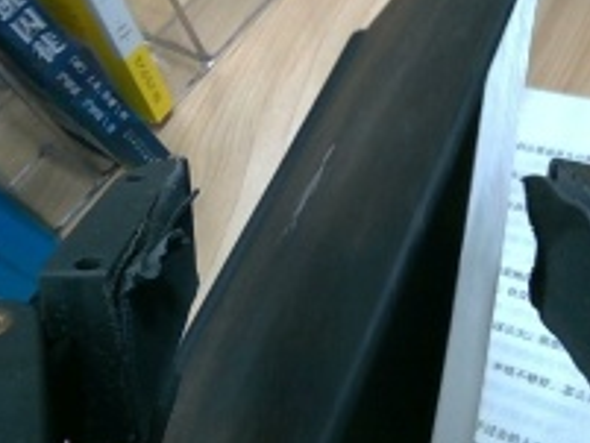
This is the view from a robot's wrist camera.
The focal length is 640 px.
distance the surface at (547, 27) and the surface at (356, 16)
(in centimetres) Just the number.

9.2

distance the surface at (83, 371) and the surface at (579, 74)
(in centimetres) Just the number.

24.9

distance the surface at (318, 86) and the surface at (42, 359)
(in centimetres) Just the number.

24.7

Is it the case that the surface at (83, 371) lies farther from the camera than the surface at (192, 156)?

no

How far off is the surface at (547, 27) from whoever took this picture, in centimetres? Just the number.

28.2

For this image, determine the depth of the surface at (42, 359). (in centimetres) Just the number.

6.8

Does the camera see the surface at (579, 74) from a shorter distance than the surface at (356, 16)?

yes

